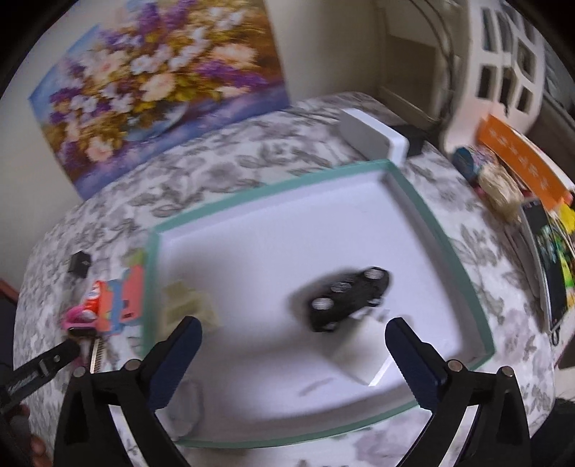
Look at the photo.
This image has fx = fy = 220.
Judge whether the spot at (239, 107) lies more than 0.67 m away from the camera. no
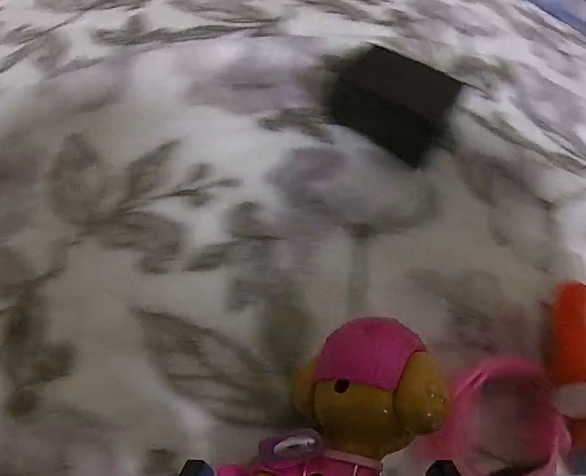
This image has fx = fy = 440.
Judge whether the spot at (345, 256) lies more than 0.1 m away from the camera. yes
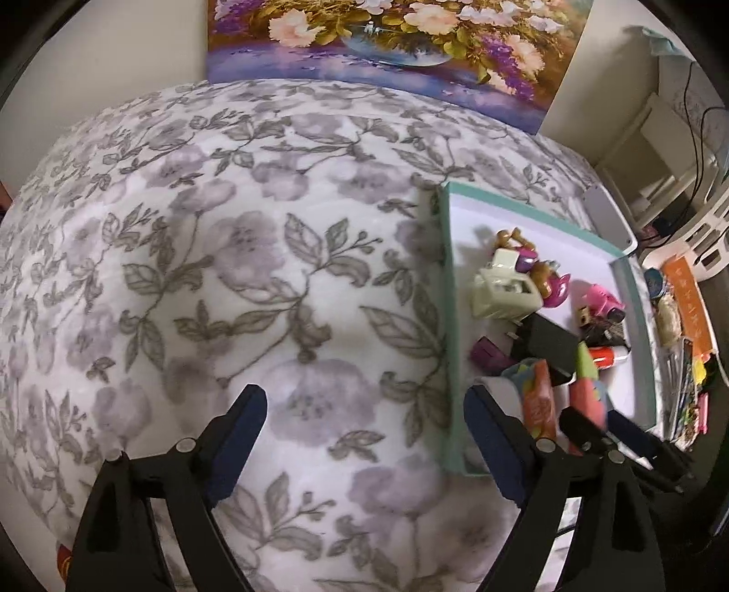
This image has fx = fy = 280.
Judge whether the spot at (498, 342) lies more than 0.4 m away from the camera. no
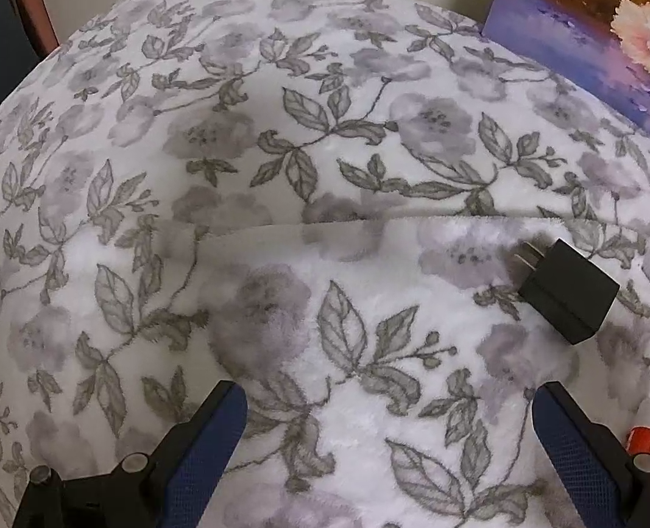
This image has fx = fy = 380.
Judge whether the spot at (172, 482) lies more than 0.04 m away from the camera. yes
